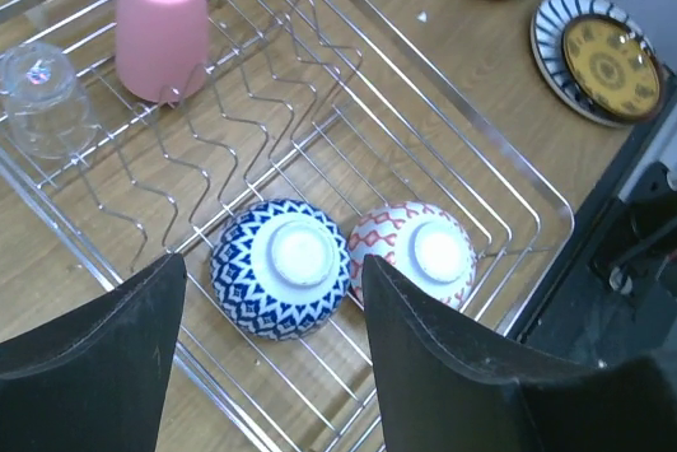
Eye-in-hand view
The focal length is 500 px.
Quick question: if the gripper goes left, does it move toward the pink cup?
yes
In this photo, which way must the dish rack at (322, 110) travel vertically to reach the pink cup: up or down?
up
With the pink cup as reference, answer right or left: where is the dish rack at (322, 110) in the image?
right
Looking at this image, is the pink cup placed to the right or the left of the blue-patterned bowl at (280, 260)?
left
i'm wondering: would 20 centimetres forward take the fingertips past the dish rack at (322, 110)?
no
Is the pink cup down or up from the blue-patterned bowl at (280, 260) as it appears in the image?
up
